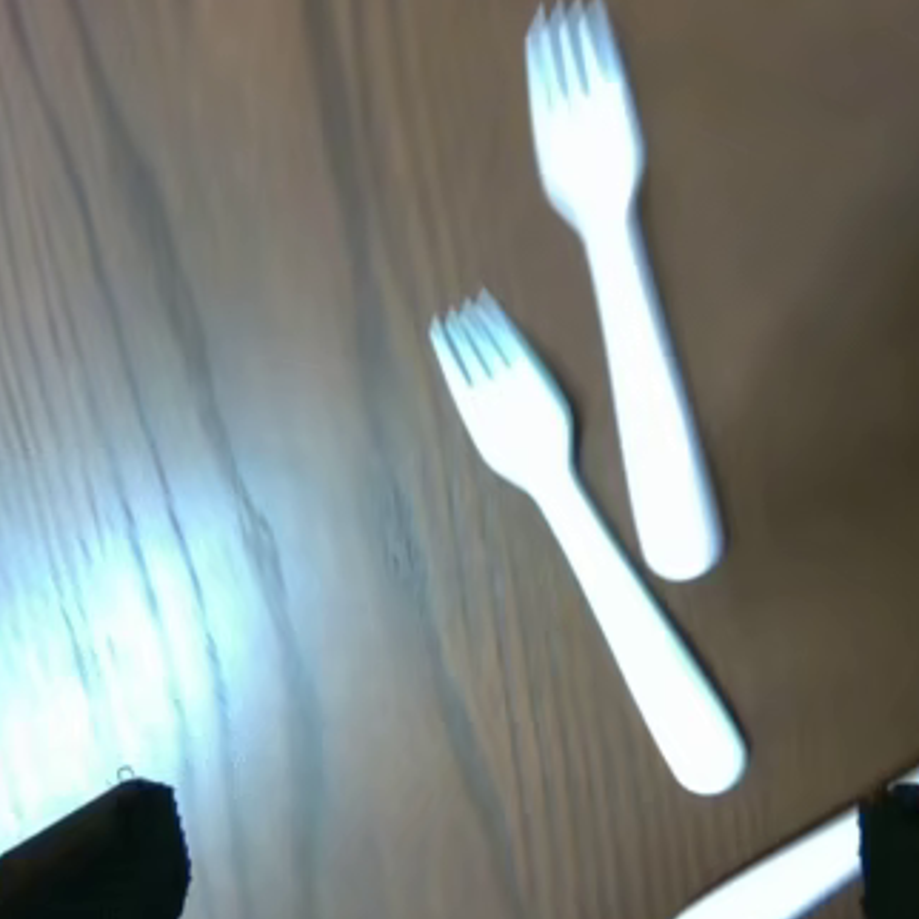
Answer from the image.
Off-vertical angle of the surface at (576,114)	89°
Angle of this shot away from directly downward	3°
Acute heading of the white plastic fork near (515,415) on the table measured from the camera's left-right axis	62°
